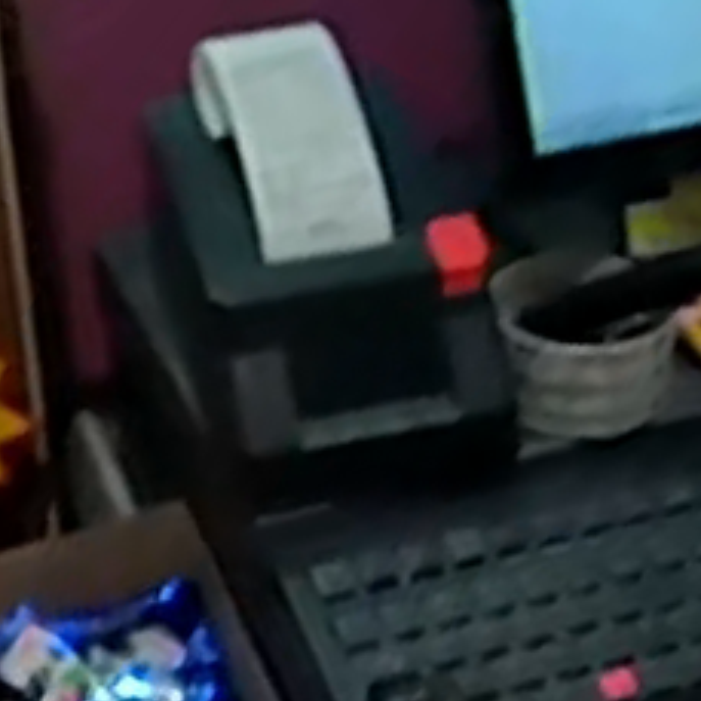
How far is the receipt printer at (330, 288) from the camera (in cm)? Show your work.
Endpoints: (288, 25), (359, 448)
True size ≈ 18.7 cm
Apparent size = √((359 - 288)² + (448 - 25)²) = 429 px
Focal length ≈ 1840 px
Depth = focal length × true size / apparent size = 1840 × 18.7 / 429 = 80.2 cm
